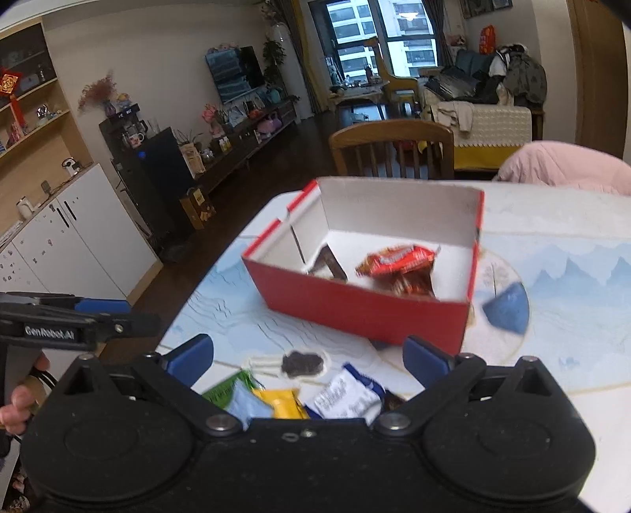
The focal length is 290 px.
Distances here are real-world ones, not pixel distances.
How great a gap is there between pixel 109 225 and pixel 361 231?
1.880 metres

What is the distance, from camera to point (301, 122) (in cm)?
435.7

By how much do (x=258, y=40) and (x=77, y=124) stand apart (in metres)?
3.355

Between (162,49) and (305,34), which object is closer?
(162,49)

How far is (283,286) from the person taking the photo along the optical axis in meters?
0.366

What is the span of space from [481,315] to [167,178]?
240.2 centimetres

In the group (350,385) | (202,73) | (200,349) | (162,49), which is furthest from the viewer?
(202,73)

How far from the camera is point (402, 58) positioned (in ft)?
12.024

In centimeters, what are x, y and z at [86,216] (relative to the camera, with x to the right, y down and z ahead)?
(-145.2, -33.6, 149.2)

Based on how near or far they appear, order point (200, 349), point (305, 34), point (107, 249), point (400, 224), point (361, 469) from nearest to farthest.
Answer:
point (361, 469)
point (200, 349)
point (400, 224)
point (107, 249)
point (305, 34)

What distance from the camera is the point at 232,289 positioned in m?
0.508

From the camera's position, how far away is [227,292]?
0.504 metres

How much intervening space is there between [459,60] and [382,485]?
4.547m

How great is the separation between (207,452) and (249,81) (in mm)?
4422

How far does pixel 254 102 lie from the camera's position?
3626 mm

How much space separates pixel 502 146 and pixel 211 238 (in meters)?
2.242

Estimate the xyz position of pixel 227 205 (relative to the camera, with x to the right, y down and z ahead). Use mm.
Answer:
(-752, -581, 2604)

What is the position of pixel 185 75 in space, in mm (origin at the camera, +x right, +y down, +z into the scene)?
(-1328, -2071, 2465)

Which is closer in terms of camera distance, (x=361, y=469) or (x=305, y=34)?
(x=361, y=469)

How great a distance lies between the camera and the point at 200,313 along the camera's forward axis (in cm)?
48.3

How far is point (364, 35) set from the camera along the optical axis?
3.605 meters

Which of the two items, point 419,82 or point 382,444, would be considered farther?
point 419,82

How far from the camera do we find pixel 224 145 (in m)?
2.898
